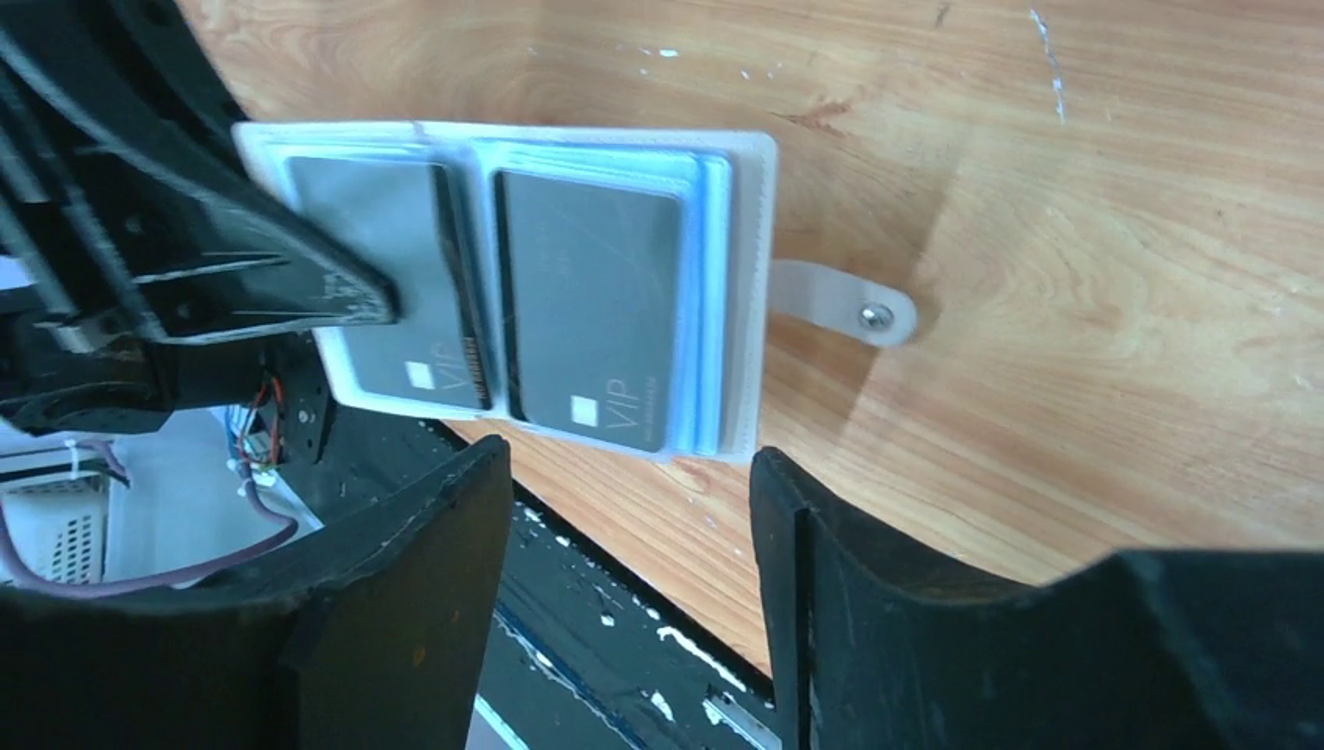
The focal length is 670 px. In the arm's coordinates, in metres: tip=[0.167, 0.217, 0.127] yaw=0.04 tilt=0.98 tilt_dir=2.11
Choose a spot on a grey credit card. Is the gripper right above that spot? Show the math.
Grey credit card: pixel (590, 238)
Spot straight below the gripper: (824, 404)
Offset right in the image ~ -0.031 m
Offset up in the image ~ 0.052 m
Image right, in the arm's axes = (cos(yaw), sin(yaw)) = (cos(0.04), sin(0.04)) = (0.999, 0.040)
Image up, in the arm's axes = (-sin(yaw), cos(yaw)) = (-0.040, 0.999)
Move = offset right * image right + offset up * image up = -0.031 * (0.999, 0.040) + 0.052 * (-0.040, 0.999) = (-0.033, 0.051) m
Target = tip + move = (0.167, 0.217) + (-0.033, 0.051) = (0.134, 0.268) m
Length of the move = sqrt((-0.033)**2 + 0.051**2) = 0.061 m
Lined up (within 0.02 m)? 0.061 >= 0.02, so no
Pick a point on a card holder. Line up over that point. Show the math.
Card holder: pixel (704, 171)
Spot straight below the gripper: (824, 404)
Offset right in the image ~ 0.002 m
Offset up in the image ~ 0.067 m
Image right, in the arm's axes = (cos(yaw), sin(yaw)) = (cos(0.04), sin(0.04)) = (0.999, 0.040)
Image up, in the arm's axes = (-sin(yaw), cos(yaw)) = (-0.040, 0.999)
Move = offset right * image right + offset up * image up = 0.002 * (0.999, 0.040) + 0.067 * (-0.040, 0.999) = (-0.001, 0.067) m
Target = tip + move = (0.167, 0.217) + (-0.001, 0.067) = (0.166, 0.284) m
Length of the move = sqrt((-0.001)**2 + 0.067**2) = 0.067 m
Lined up before the move (within 0.02 m)? 0.067 >= 0.02, so no
